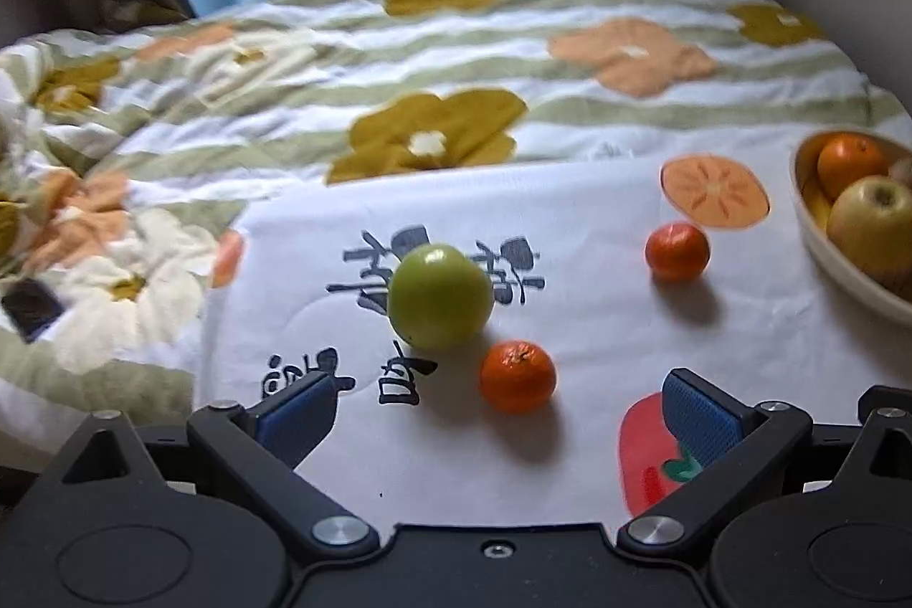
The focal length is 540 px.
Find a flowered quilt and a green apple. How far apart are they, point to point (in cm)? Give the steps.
Flowered quilt: pixel (95, 168), depth ≈ 74.4 cm
Green apple: pixel (442, 300), depth ≈ 26.3 cm
Offset across the image ≈ 71.2 cm
Depth offset = 74.4 - 26.3 = 48.1 cm
Total distance = √(offset across the image² + depth offset²) = √(71.2² + 48.1²) = 85.9 cm
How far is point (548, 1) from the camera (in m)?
1.003
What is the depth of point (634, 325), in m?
0.296
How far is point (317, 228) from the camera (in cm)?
35.4
